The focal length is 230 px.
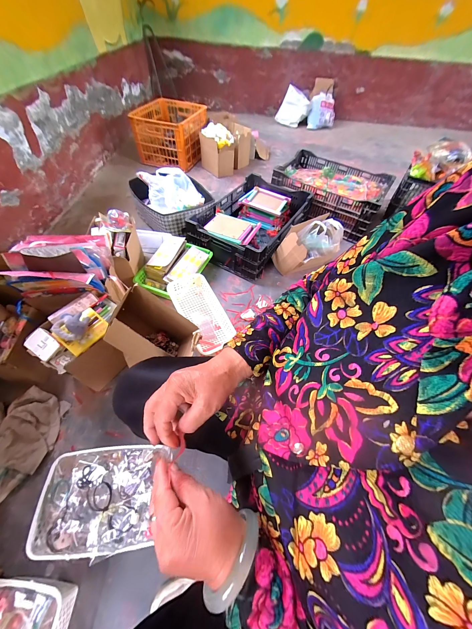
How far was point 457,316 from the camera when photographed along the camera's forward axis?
109 millimetres

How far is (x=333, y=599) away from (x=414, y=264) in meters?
0.233

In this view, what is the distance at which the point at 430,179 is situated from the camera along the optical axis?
1.240m

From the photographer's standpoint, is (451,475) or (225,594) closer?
(451,475)

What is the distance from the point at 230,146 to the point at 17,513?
6.922ft

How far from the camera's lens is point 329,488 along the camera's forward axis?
173 millimetres

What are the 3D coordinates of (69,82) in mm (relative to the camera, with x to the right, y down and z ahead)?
(-1033, -1444, 1415)

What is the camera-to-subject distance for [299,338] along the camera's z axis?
0.814ft

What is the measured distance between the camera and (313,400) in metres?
0.209

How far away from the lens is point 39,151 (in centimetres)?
121.7

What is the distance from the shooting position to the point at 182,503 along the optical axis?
0.225 meters

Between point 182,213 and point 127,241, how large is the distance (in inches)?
13.03

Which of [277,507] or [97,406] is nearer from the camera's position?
[277,507]

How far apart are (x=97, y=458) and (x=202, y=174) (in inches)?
75.91

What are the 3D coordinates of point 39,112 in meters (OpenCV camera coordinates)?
(-1.050, -1.077, 1.217)

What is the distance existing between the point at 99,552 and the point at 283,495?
0.551 m

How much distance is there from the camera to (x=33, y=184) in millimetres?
1178

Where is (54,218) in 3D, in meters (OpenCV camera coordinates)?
(-1.081, -0.571, 1.359)

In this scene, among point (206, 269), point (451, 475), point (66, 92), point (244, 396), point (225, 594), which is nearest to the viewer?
point (451, 475)

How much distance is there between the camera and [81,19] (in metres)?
1.603

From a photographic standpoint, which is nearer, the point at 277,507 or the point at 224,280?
the point at 277,507

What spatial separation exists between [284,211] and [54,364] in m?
1.271

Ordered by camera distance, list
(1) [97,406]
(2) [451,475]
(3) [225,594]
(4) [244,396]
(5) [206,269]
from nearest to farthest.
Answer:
(2) [451,475] → (3) [225,594] → (4) [244,396] → (1) [97,406] → (5) [206,269]
